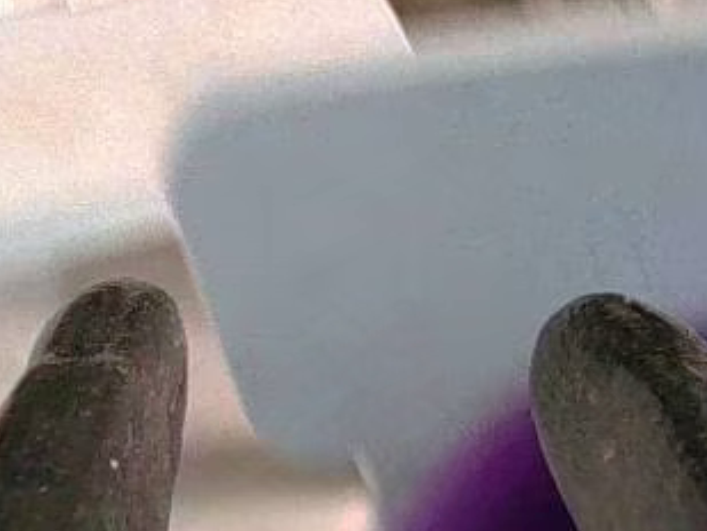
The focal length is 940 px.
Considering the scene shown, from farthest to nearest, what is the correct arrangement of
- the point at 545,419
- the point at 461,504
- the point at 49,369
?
the point at 461,504 → the point at 545,419 → the point at 49,369

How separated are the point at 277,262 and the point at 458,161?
8.1 centimetres

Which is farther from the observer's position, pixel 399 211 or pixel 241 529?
pixel 241 529

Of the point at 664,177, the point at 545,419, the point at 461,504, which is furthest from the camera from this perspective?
the point at 664,177

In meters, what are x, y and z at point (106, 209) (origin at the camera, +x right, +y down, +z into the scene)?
(-0.152, -0.034, 0.563)

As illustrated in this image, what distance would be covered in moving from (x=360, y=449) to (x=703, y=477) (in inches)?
14.72

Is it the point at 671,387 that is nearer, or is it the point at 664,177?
the point at 671,387

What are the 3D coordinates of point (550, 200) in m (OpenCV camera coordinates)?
(0.074, -0.025, 0.358)

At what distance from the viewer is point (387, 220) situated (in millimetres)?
359

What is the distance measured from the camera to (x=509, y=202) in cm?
35.7

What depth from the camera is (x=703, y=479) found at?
2.76 inches

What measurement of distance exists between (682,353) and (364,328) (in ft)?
1.015

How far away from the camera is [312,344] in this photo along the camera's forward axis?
15.56 inches

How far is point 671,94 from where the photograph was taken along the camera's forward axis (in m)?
0.334

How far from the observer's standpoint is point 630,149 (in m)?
0.347

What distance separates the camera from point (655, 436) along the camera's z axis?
77mm

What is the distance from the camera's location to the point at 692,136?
1.132 ft

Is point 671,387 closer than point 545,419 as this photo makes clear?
Yes

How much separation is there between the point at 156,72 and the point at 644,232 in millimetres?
403

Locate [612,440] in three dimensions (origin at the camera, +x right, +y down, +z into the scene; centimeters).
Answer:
(2.3, 1.6, 8.6)

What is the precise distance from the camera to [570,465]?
0.097 meters

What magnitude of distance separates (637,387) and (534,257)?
11.69 inches
